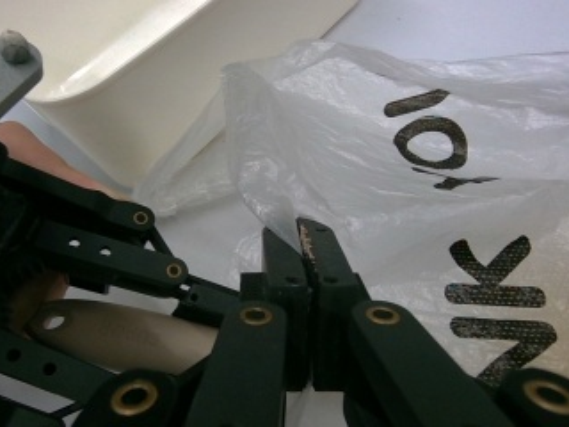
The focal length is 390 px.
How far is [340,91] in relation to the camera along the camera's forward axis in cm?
26.3

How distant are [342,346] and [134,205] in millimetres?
93

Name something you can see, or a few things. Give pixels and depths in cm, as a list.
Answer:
- handle (121, 335): 13.0 cm

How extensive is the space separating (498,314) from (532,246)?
1.59 inches

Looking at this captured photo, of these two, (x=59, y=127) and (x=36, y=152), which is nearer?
(x=36, y=152)

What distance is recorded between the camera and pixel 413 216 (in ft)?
0.721

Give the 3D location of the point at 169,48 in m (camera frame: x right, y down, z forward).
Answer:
(-0.059, -0.085, 0.194)

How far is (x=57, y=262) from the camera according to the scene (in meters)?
0.121

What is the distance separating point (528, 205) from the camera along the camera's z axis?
0.210 m

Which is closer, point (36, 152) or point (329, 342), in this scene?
point (329, 342)

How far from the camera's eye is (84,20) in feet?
1.085

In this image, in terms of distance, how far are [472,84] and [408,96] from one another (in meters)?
0.040

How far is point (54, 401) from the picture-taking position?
7.74 inches

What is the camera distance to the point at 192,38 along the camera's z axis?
20.1 centimetres

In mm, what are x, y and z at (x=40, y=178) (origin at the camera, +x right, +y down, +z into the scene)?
(-79, -11, 118)

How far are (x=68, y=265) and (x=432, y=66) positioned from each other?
0.828ft

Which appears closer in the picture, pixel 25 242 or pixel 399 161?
pixel 25 242

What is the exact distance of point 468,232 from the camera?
8.24 inches
